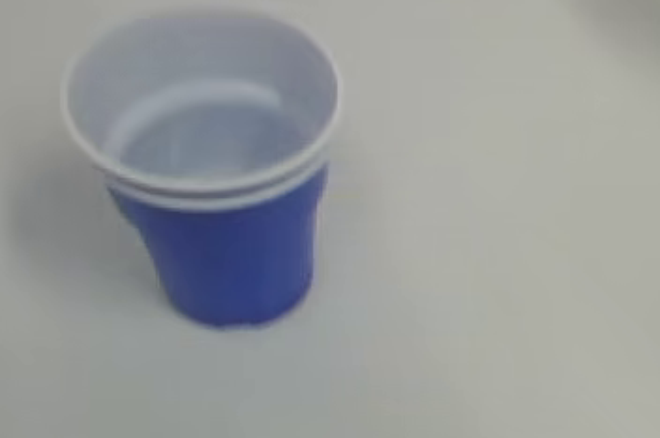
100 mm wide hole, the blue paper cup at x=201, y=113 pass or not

yep

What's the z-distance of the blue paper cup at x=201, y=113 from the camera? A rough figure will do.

Somewhere near 275 mm.

